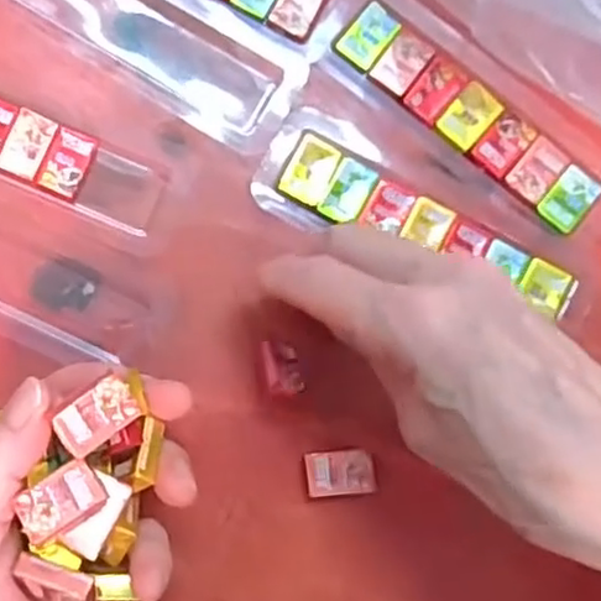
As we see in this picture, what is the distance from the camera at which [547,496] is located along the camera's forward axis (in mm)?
223

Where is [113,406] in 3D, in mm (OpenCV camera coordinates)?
(-57, 32, 226)

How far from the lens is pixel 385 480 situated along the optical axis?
11.91 inches

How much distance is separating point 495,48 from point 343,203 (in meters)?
0.090

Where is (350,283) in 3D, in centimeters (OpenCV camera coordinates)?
(1.3, -0.5, 23.4)

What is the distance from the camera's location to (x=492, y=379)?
0.220 metres

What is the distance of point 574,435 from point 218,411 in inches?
5.01

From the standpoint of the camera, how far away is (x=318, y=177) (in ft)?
1.010

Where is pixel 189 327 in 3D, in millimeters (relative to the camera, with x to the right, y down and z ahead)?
(-44, 10, 295)

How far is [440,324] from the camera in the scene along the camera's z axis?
222mm

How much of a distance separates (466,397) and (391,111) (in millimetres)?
141

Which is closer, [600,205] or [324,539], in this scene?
[324,539]

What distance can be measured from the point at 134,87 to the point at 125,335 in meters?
0.101

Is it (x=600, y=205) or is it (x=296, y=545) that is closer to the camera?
(x=296, y=545)

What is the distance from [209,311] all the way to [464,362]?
111 mm

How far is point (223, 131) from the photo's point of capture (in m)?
0.304

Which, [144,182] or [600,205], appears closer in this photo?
[144,182]

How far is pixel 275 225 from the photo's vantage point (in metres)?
0.303

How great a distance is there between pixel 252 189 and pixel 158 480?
12.2 centimetres

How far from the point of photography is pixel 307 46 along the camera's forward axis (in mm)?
312

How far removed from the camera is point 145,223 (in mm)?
295
